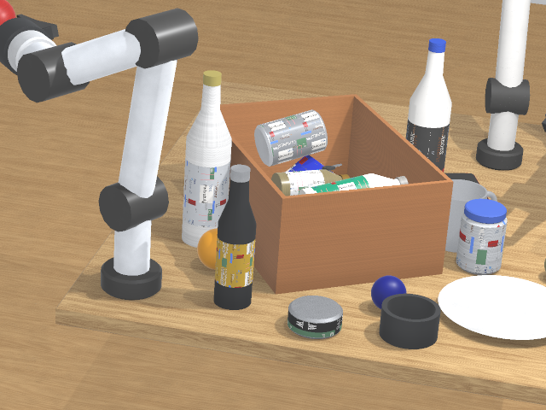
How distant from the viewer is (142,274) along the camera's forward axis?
8.495ft

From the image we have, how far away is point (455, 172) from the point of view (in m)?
3.130

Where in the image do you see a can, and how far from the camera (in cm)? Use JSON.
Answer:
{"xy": [291, 137], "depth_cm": 279.6}

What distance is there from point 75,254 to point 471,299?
223.5 centimetres

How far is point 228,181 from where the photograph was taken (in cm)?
274.3

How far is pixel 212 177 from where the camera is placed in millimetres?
2713

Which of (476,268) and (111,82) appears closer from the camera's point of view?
(476,268)

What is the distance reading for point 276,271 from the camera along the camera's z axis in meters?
2.617

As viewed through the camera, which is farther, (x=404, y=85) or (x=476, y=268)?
(x=404, y=85)

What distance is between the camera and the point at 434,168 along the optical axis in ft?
8.889

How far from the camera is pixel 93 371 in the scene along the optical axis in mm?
4120

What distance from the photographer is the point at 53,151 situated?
17.591ft

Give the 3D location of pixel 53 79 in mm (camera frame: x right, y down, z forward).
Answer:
(-321, -183, 2386)

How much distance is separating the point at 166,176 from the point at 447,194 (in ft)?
1.970

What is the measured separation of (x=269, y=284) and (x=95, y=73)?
47.9 centimetres

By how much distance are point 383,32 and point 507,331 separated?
13.880 feet

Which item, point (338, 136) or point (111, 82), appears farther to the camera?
point (111, 82)

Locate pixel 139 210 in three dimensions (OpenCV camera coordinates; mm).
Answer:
(-206, 9, 2522)
